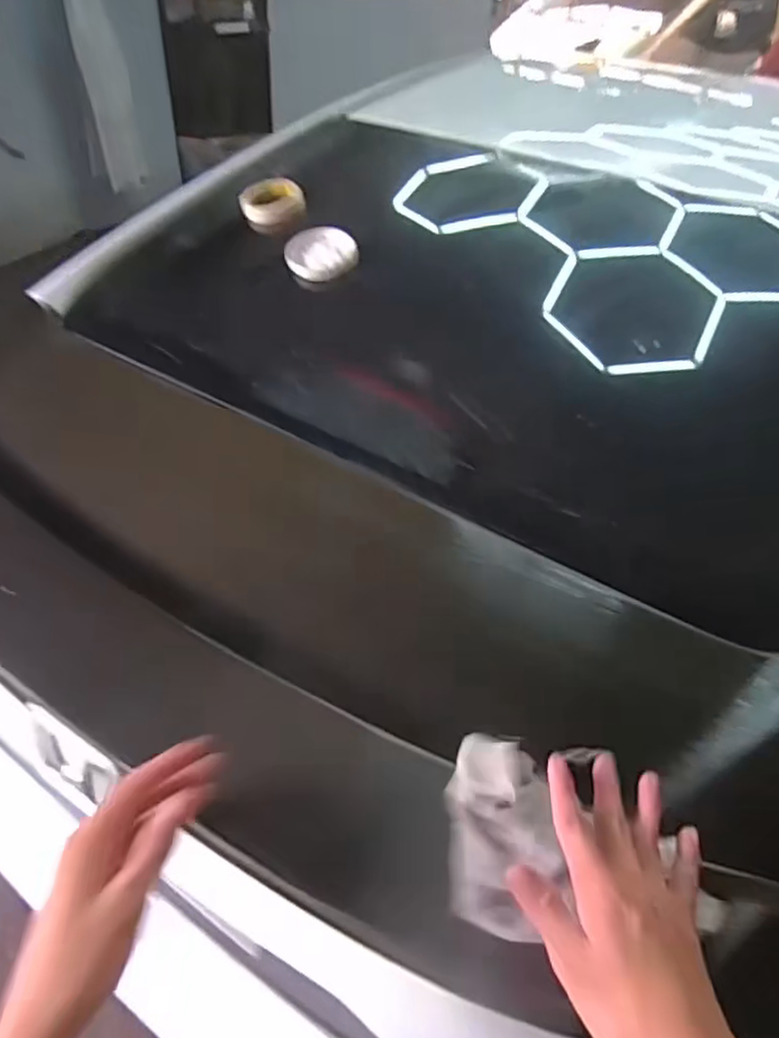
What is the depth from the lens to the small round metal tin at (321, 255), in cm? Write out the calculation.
Edges: (283, 255), (359, 255)
Physical size across the line of sight ≈ 11.2 cm
Size in the image = 359 - 283 = 76 px
Focal length ≈ 650 px
Depth = focal length * physical size / size in the image = 650 * 11.2 / 76 = 95.8 cm
